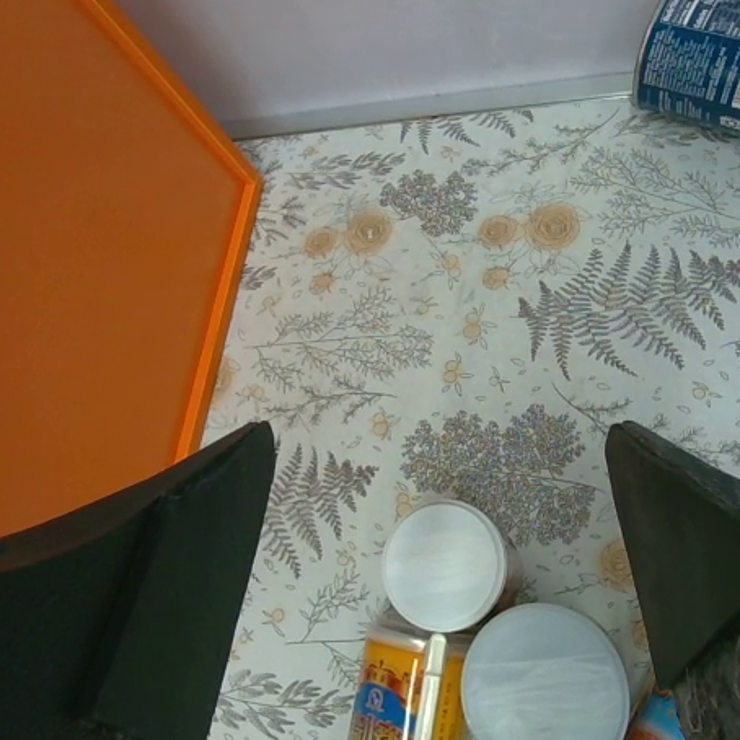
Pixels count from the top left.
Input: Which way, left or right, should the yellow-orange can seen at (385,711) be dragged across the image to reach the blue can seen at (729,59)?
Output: Right.
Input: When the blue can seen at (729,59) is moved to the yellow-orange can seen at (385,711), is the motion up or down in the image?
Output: Down.
